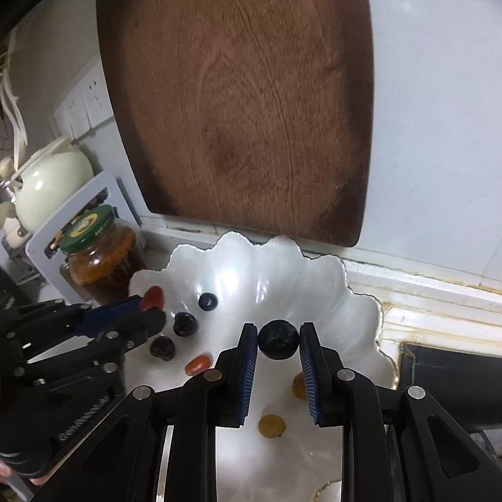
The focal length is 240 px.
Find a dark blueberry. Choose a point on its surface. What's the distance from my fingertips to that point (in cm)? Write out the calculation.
Where the fingertips would meet: pixel (279, 331), depth: about 12.9 cm
Dark blueberry: pixel (277, 340), depth: about 11.8 cm
Forward = object depth - fingertip depth = 11.8 - 12.9 = -1.1 cm
Right of the fingertips: about -0.1 cm
Down from the fingertips: about 0.2 cm
Distance = sqrt(forward^2 + right^2 + down^2) = sqrt((-1.1)^2 + (-0.1)^2 + 0.2^2) = 1.1 cm
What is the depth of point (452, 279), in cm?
21.4
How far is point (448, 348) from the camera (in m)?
0.20
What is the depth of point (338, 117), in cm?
12.7
